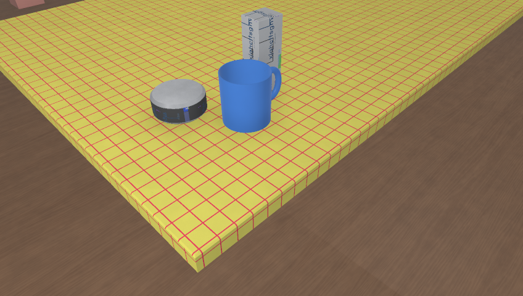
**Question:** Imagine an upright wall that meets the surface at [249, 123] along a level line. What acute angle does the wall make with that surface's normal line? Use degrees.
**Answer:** 89

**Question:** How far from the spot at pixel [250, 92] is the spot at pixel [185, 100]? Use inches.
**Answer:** 4.3

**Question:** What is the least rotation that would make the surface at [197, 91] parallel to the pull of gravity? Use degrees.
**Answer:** 90

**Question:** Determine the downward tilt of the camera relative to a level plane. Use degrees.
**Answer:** 39

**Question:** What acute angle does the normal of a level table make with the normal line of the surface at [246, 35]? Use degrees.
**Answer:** 90

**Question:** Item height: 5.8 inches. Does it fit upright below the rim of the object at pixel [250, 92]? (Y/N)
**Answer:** N

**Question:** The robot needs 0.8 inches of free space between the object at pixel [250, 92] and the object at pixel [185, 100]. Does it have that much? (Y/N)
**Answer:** Y

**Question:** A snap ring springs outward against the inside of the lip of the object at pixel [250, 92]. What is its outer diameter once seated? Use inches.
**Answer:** 2.9

